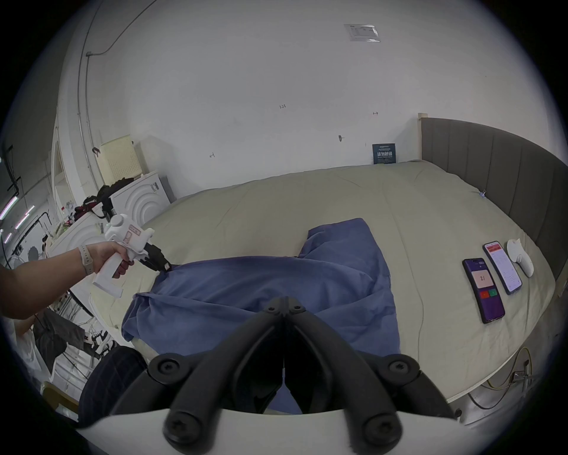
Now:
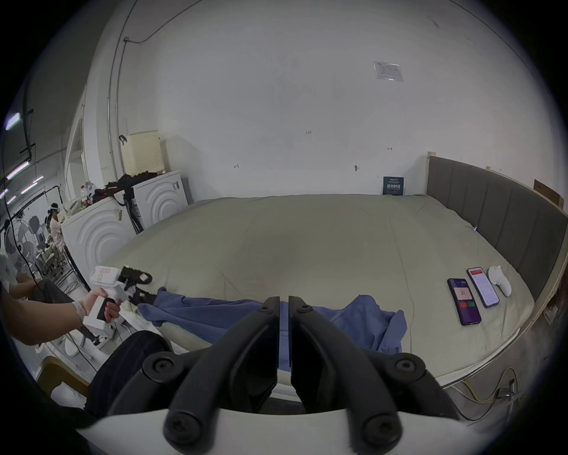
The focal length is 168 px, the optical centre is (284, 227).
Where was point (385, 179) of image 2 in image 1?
[374, 147]
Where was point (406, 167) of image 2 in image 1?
[396, 132]
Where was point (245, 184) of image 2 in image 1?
[224, 173]
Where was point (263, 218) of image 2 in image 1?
[239, 206]
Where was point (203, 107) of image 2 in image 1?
[170, 102]
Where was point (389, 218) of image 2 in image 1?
[382, 189]
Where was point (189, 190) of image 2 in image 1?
[169, 188]
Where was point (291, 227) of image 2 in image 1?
[267, 212]
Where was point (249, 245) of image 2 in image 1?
[218, 240]
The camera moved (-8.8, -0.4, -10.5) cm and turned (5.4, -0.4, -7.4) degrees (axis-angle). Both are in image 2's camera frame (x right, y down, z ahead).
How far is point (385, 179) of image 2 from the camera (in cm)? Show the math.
Same point in image 1: (374, 147)
Lens distortion: too large to triangulate
Estimated depth ≈ 111.0 cm
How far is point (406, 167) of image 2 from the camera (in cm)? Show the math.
Same point in image 1: (396, 132)
Lens distortion: too large to triangulate
Estimated depth ≈ 102.4 cm
